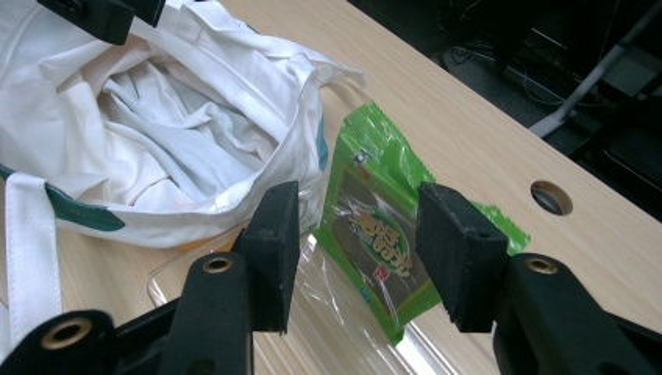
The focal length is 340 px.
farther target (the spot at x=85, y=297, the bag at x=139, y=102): the bag at x=139, y=102
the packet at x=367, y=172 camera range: 19.2cm
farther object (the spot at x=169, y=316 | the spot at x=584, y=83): the spot at x=584, y=83
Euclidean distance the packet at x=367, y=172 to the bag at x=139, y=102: 27.9cm
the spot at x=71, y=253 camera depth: 27.2cm
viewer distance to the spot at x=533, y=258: 6.9cm
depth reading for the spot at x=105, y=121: 33.9cm
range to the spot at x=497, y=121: 45.8cm
